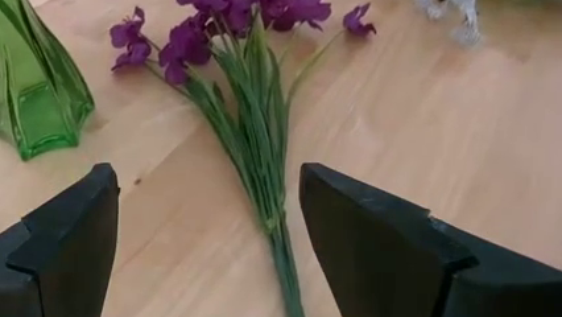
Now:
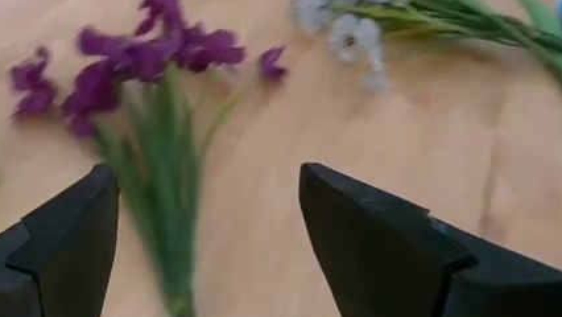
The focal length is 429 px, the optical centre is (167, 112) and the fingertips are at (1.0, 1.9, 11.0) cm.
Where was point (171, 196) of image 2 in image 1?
[261, 133]
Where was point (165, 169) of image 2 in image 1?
[257, 110]
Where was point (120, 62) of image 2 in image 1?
[211, 15]
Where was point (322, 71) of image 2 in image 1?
[409, 29]
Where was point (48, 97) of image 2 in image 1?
[145, 50]
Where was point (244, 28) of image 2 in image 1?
out of view
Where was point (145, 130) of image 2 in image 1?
[237, 76]
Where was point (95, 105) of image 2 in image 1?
[188, 57]
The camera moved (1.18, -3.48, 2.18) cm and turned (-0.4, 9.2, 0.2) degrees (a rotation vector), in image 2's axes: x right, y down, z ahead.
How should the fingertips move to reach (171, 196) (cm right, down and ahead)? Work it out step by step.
In image 1: (261, 133)
Lens distortion: small
Without the rotation = (261, 133) rotated by (0.4, -9.2, -0.2) degrees = (191, 129)
Disparity in y = 129 - 196 = -67 px
Pixels from centre = 129 - 112 = 17 px
Depth = (focal length * move down - pixels from centre * move ahead) / disparity = (429 * (-3.48) - 17 * 2.18) / (-67) = (-1492.92 - 37.06) / (-67) = -1529.98 / (-67) = 22.8 cm
Right of the camera = (x - centre x) * depth / focal length = (171 - 167) * 22.8 / 429 = 0.2 cm
Down from the camera = (y - centre y) * depth / focal length = (196 - 112) * 22.8 / 429 = 4.5 cm
From the fingertips = (right, down, depth) - fingertips = (0.2, 4.5, 22.8) - (1.0, 1.9, 11.0) = (-0.8, 2.6, 11.8) cm
Is that point where the fingertips would close? no
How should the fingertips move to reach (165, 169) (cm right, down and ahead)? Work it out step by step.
In image 1: (257, 110)
Lens distortion: small
Without the rotation = (257, 110) rotated by (0.4, -9.2, -0.2) degrees = (187, 107)
Disparity in y = 107 - 169 = -62 px
Pixels from centre = 107 - 112 = -5 px
Depth = (focal length * move down - pixels from centre * move ahead) / disparity = (429 * (-3.48) - (-5) * 2.18) / (-62) = (-1492.92 - (-10.9)) / (-62) = -1482.02 / (-62) = 23.9 cm
Right of the camera = (x - centre x) * depth / focal length = (165 - 167) * 23.9 / 429 = -0.1 cm
Down from the camera = (y - centre y) * depth / focal length = (169 - 112) * 23.9 / 429 = 3.2 cm
From the fingertips = (right, down, depth) - fingertips = (-0.1, 3.2, 23.9) - (1.0, 1.9, 11.0) = (-1.1, 1.3, 12.9) cm
Is that point where the fingertips would close? no
